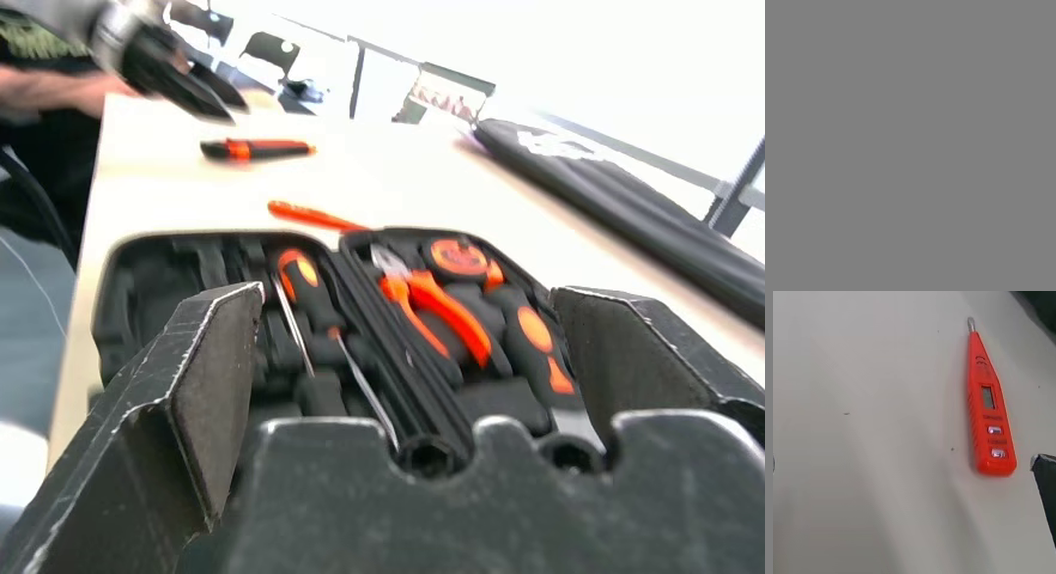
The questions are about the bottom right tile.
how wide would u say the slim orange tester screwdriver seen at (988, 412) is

17 mm

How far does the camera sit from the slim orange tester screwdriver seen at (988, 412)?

182 mm

